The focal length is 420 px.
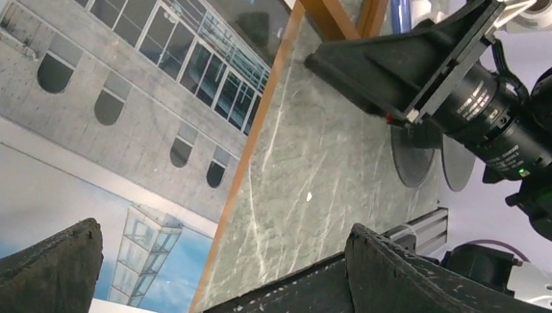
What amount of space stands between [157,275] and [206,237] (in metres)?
0.050

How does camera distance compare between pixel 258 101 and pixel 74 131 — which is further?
pixel 258 101

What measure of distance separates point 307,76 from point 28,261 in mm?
340

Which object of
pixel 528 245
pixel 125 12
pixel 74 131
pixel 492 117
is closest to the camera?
pixel 74 131

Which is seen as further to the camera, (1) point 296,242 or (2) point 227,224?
(1) point 296,242

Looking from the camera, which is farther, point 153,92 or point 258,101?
point 258,101

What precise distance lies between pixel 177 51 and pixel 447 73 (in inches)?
7.47

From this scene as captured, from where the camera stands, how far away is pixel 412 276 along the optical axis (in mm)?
95

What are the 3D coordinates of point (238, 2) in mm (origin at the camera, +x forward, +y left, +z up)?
(318, 29, 116)

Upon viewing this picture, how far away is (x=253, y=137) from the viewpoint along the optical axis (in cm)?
33.9

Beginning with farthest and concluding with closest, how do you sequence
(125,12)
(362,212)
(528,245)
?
(528,245)
(362,212)
(125,12)

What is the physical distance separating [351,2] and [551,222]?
0.286 m

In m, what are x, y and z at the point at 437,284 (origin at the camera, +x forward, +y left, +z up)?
(0.091, -0.034, -0.028)

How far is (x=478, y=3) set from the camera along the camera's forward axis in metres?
0.298

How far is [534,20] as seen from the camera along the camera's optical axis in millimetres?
476

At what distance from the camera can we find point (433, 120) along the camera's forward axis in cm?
35.8

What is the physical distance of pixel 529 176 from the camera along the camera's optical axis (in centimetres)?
36.1

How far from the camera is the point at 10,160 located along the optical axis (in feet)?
0.636

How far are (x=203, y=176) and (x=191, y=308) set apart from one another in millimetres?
99

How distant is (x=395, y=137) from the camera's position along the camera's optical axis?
0.582m

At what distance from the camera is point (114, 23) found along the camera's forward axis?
0.775 feet

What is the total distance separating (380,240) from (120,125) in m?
0.176

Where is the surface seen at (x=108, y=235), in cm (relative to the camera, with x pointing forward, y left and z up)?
(24.0, 10.1, -4.7)
